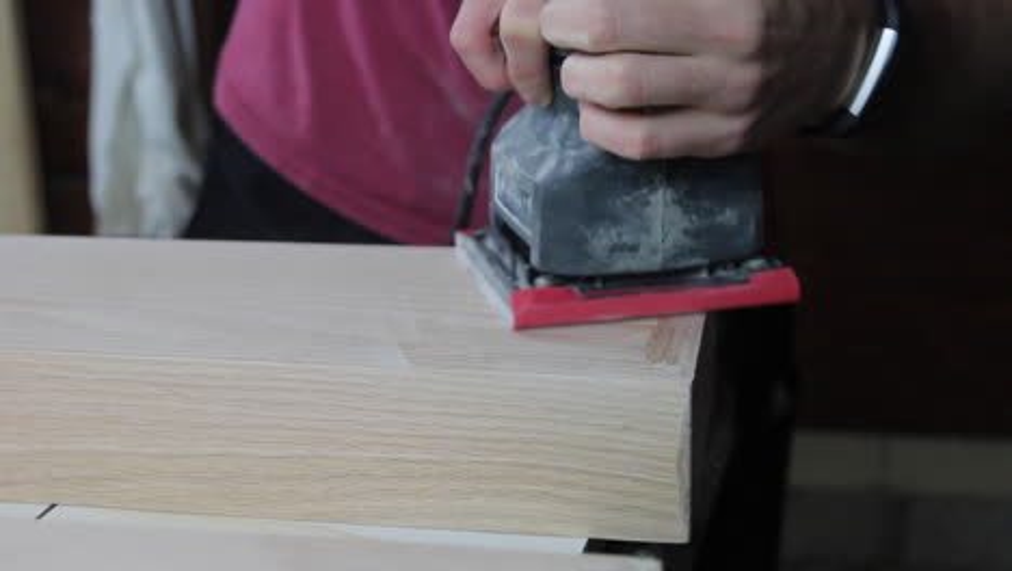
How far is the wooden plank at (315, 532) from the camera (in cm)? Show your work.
Endpoints: (43, 514), (584, 545)
True size ≈ 21.8 cm
Size in the image = √((584 - 43)² + (545 - 514)²) = 542 px
Focal length ≈ 2060 px
Distance from the camera = focal length · true size / size in the image = 2060 · 21.8 / 542 = 82.9 cm
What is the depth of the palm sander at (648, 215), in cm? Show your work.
Endpoints: (457, 209), (765, 209)
True size ≈ 13.0 cm
Size in the image = 765 - 457 = 308 px
Distance from the camera = focal length · true size / size in the image = 2060 · 13.0 / 308 = 86.9 cm
